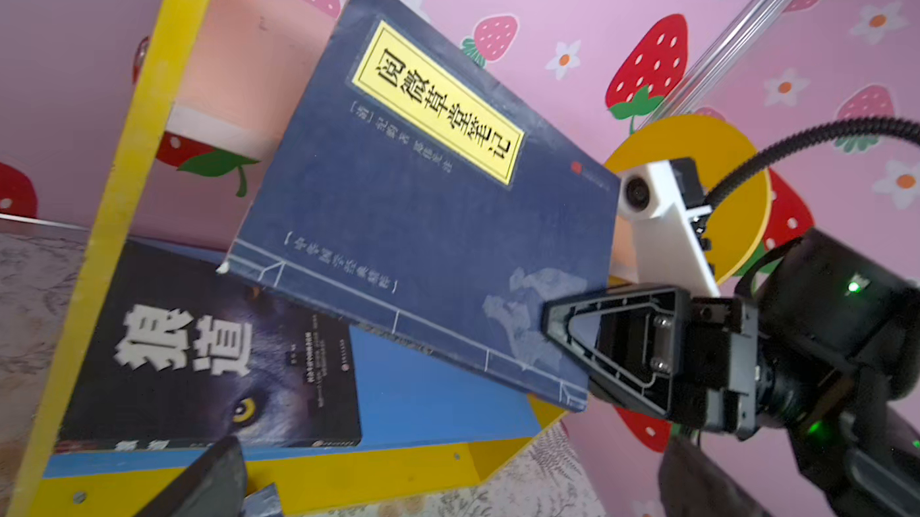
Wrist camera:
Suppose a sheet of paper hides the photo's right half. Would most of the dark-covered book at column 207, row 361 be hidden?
no

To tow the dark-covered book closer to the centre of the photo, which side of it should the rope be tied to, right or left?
right

